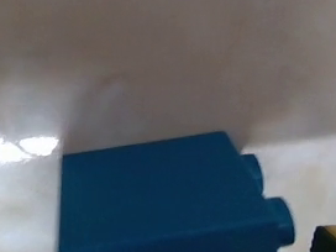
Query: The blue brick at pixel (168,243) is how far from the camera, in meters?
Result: 0.085 m
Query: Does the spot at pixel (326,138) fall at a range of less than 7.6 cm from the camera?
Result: no
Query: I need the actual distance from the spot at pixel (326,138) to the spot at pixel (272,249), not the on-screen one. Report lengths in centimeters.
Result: 4.0 cm
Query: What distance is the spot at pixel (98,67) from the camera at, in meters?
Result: 0.101 m
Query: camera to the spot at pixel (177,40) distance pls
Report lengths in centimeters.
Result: 10.1 cm
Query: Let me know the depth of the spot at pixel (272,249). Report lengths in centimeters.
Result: 8.9 cm
